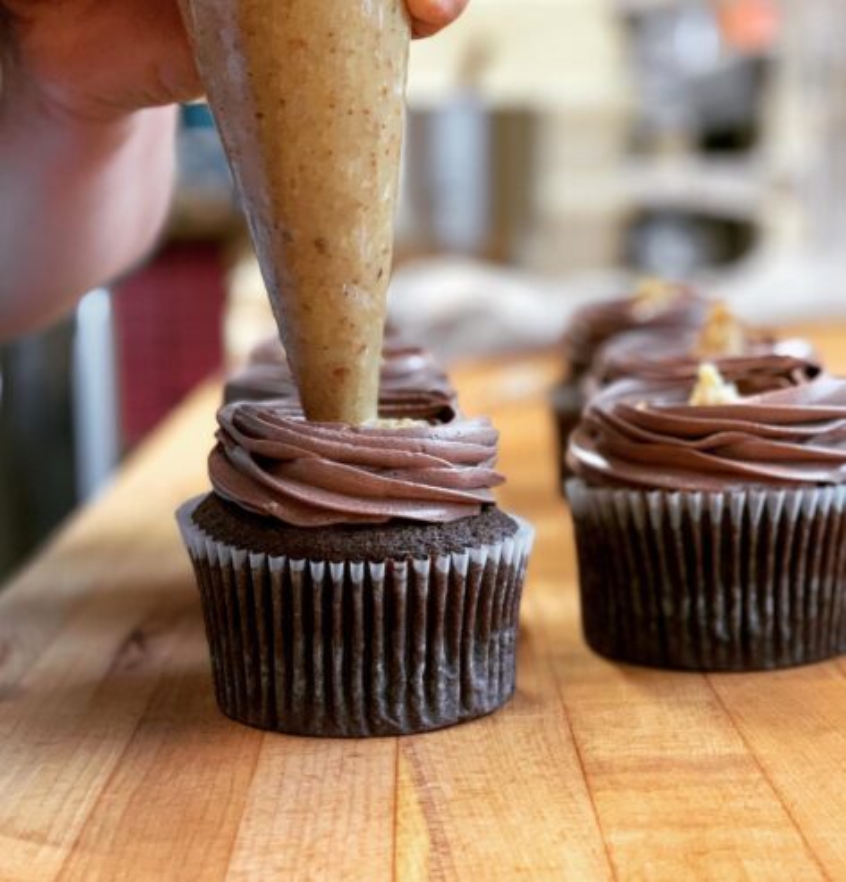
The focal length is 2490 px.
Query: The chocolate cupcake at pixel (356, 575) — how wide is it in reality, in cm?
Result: Approx. 6.9 centimeters
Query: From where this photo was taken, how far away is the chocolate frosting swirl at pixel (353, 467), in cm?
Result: Approx. 44.9 centimeters
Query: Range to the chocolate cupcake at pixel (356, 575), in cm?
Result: Approx. 44.9 centimeters
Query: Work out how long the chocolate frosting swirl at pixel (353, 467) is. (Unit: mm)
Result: Approx. 53 millimeters
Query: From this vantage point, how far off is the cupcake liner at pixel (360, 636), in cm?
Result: Approx. 45.5 centimeters
